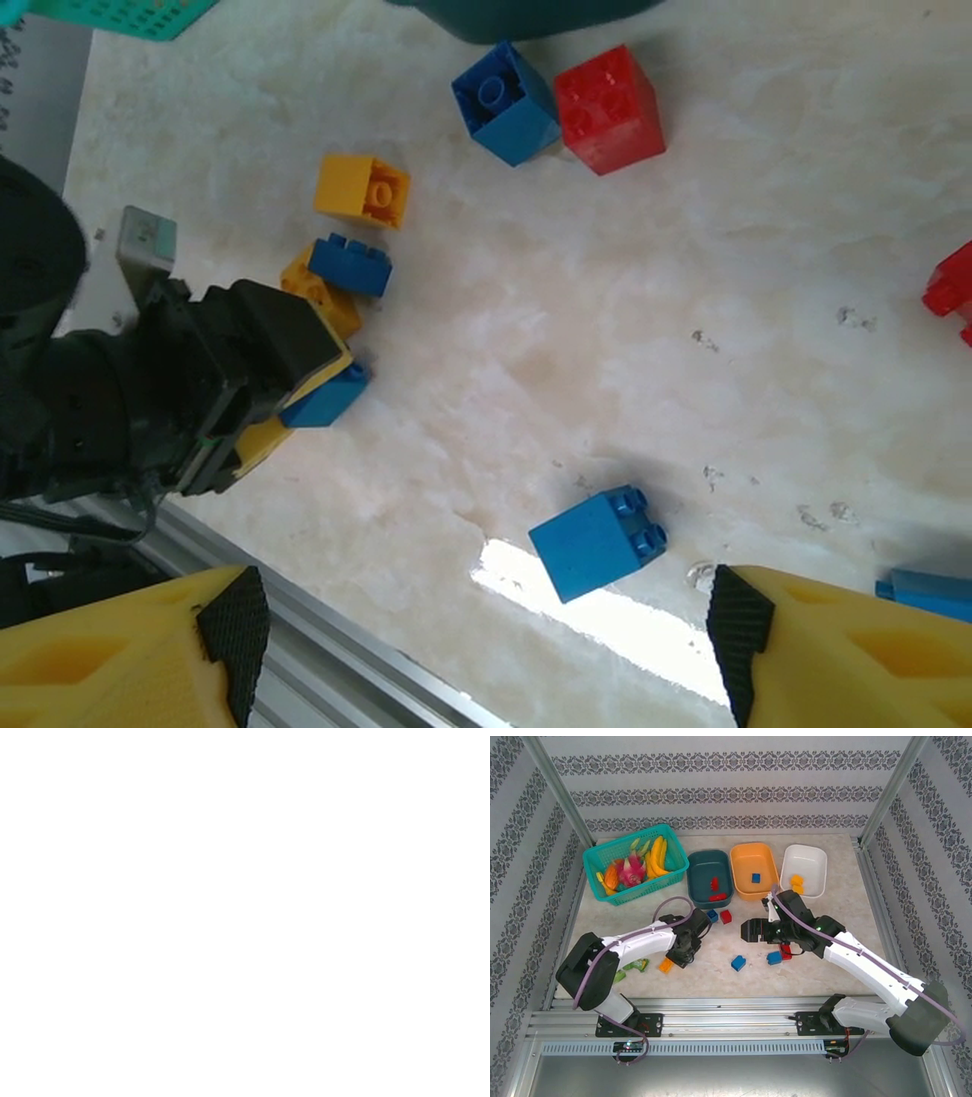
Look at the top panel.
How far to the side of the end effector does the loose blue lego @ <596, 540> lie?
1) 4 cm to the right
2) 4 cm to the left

1)

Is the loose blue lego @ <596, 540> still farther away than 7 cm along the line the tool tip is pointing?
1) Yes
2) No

1)

